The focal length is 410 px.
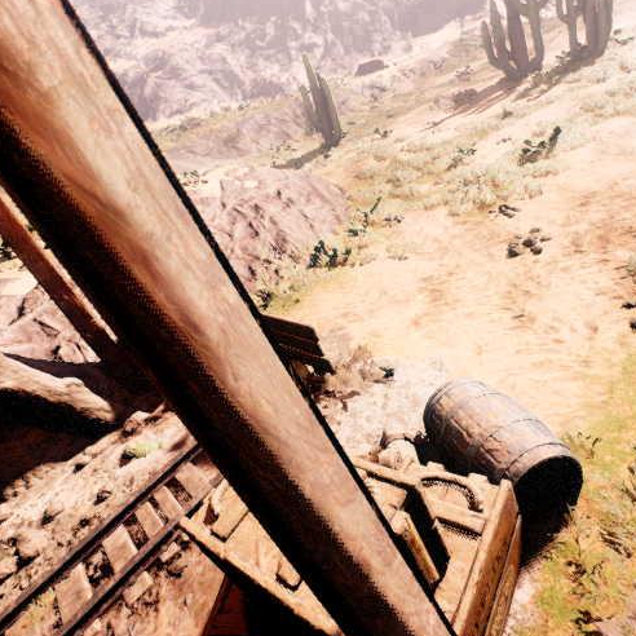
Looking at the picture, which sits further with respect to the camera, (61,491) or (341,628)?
(61,491)

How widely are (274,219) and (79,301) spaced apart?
15.4 ft

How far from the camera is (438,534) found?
1.91 meters

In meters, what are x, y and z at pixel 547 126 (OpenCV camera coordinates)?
(6.04, -5.03, 10.44)

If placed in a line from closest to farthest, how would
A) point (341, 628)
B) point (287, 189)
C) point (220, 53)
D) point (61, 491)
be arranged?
point (341, 628), point (61, 491), point (287, 189), point (220, 53)

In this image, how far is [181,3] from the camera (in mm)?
60261

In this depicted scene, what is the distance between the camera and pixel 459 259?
6562 mm

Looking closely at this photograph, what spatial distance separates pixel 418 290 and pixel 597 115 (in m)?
7.62

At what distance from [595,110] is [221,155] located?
18.7 m

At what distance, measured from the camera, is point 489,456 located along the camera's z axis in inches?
102

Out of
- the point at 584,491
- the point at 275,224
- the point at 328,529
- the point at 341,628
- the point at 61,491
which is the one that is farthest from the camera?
the point at 275,224

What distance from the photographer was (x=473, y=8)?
40.0 metres

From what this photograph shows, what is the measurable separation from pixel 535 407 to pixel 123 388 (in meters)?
5.24

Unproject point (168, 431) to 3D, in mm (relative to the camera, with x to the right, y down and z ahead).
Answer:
(-1725, 1322, 4966)

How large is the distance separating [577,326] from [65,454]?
608 centimetres

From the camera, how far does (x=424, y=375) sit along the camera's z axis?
169 inches

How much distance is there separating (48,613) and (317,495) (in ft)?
12.8

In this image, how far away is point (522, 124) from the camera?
1130cm

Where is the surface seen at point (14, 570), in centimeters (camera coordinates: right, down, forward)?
(-277, 233, 401)

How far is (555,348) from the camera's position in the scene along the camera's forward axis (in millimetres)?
4024

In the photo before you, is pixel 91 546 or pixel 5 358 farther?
pixel 5 358

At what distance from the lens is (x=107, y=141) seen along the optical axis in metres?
0.73

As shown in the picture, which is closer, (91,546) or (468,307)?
(91,546)
